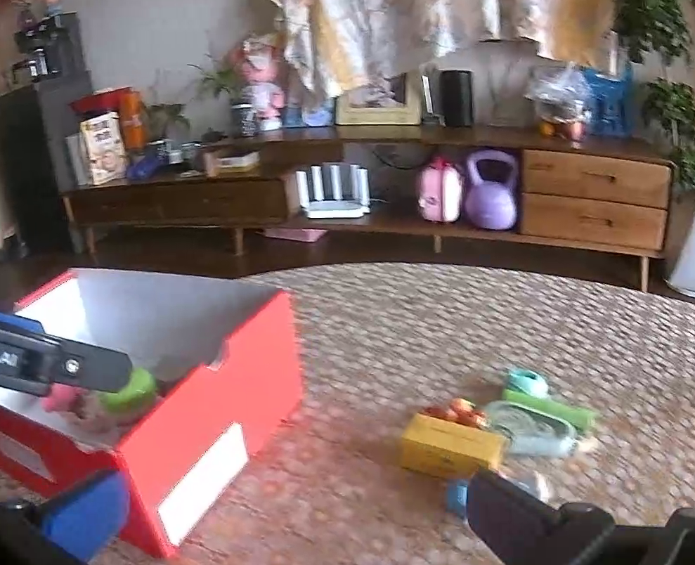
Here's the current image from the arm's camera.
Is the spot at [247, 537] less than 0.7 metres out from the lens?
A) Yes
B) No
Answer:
A
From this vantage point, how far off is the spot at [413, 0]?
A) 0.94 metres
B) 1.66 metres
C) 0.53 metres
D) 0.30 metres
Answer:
B
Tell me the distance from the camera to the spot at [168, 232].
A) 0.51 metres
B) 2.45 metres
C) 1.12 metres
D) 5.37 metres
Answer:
B
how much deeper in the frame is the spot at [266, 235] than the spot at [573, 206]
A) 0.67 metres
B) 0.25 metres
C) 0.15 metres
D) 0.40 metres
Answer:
A
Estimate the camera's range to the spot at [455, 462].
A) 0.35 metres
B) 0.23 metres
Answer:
A
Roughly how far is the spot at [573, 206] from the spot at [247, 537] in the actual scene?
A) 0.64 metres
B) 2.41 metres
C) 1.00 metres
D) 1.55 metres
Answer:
D
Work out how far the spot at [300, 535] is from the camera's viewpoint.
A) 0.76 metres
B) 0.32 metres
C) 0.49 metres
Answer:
B
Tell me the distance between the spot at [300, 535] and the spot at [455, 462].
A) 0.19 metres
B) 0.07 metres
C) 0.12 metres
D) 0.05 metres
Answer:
C
